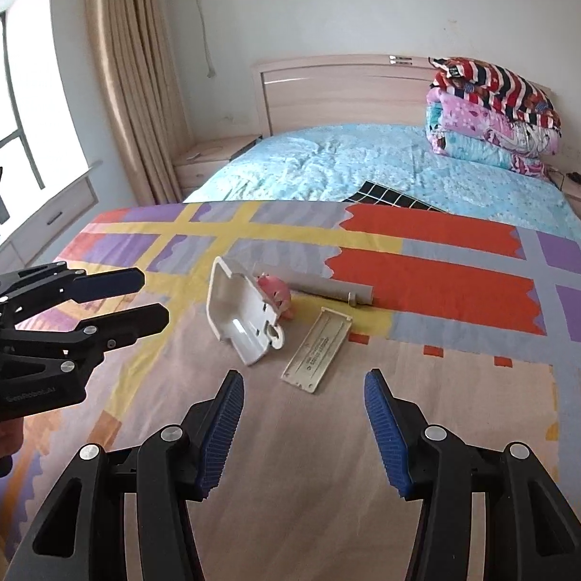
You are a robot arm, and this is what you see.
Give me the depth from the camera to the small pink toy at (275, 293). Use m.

0.163 m.

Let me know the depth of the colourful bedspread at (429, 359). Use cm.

14.8 cm.

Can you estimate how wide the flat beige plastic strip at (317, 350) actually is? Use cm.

2.1 cm.

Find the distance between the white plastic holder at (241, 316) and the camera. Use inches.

6.7 in.

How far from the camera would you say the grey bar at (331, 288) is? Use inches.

7.0 in.

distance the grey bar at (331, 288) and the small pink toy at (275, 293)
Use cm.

3.6 cm.

